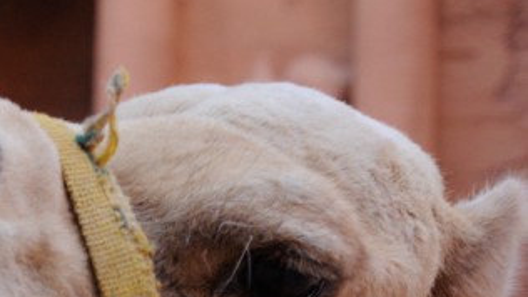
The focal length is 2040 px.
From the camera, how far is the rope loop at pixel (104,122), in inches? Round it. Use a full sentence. The distance between the lens and the rope loop at pixel (104,122) is 48in.
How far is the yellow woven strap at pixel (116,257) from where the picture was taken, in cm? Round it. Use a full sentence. From the lens, the yellow woven strap at pixel (116,257) is about 120cm away.
